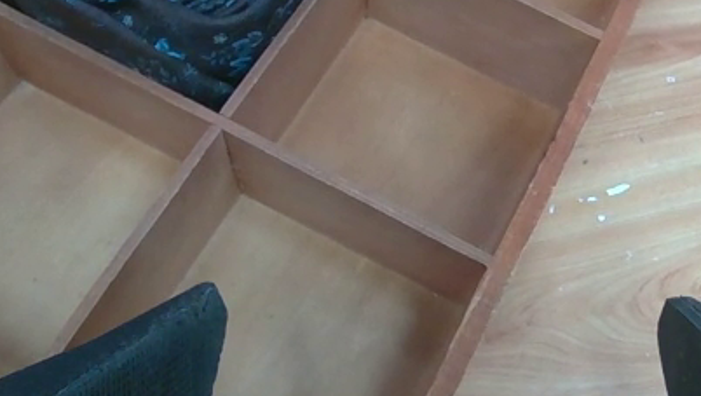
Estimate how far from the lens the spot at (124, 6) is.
210 mm
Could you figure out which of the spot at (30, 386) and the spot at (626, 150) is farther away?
the spot at (626, 150)
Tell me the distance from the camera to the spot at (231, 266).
244 mm
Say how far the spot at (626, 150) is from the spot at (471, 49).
68 mm
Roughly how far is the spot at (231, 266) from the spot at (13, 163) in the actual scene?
77 mm
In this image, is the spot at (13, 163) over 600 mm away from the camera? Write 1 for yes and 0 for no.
0
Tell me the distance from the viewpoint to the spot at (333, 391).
230 mm
